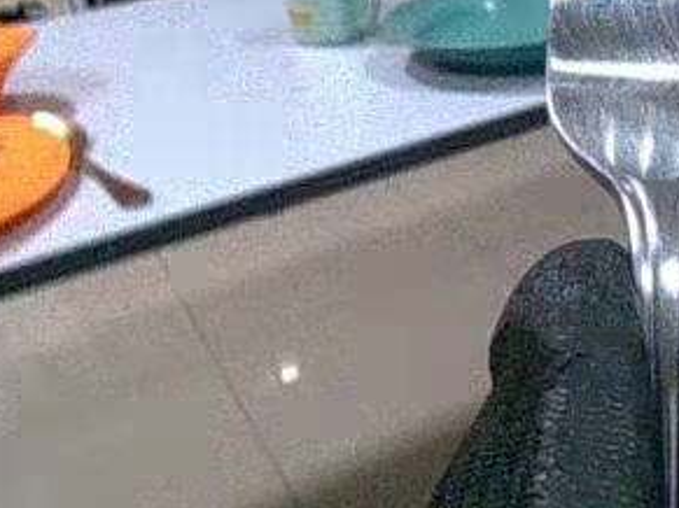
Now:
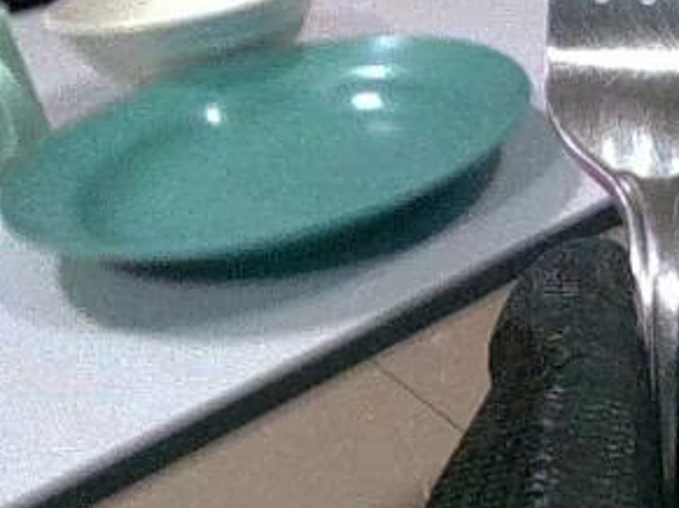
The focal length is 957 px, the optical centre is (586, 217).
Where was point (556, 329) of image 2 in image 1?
on the gripper
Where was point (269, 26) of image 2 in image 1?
out of view
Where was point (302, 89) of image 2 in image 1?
out of view
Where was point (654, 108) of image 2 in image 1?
moved
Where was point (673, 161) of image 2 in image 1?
moved
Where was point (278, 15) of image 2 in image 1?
out of view
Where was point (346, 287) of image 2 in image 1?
hidden
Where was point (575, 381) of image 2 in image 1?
on the gripper
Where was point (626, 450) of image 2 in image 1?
on the gripper
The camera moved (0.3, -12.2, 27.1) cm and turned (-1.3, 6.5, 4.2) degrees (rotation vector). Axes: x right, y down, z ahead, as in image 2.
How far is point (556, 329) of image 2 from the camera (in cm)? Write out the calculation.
In image 1: it moves with the camera, so can't triangulate
Estimated depth: about 7.7 cm
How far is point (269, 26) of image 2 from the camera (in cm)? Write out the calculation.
In image 1: out of view, so can't triangulate
Estimated depth: about 49.6 cm
